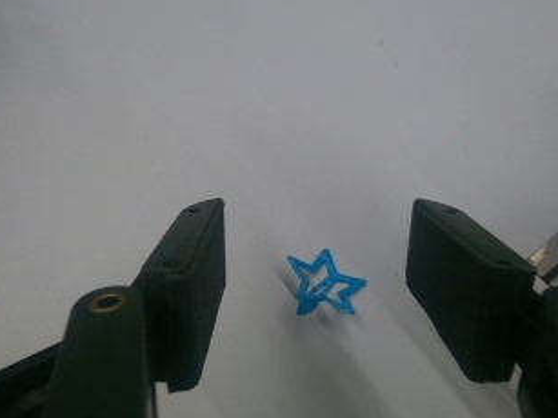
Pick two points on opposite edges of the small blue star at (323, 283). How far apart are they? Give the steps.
Physical size ≈ 2.3 cm
Opposite edges: (298, 288), (359, 278)
Apparent size = √((359 - 298)² + (288 - 278)²) = 62 px
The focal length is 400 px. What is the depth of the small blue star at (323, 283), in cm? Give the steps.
Distance from the camera = focal length × physical size / apparent size = 400 × 2.3 / 62 = 14.8 cm
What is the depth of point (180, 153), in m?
0.187
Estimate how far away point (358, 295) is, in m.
0.145
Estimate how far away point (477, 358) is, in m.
0.072
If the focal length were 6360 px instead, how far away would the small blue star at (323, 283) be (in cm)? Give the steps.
Distance from the camera = focal length × physical size / apparent size = 6360 × 2.3 / 62 = 235.9 cm
